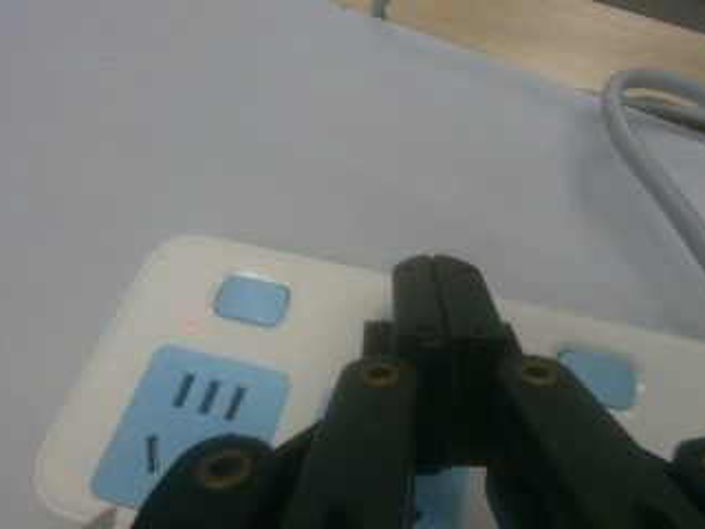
Query: depth from camera for the power strip at [197, 265]
(in inches)
Result: 5.1
Query: Camera distance of point [633, 362]? (in inches)
Result: 4.2
Query: How far does point [190, 71] lie from the point of view of this shot? (in inches)
Result: 8.3
Query: Tell me the distance from the viewpoint to point [692, 243]. (in inches)
Result: 5.2
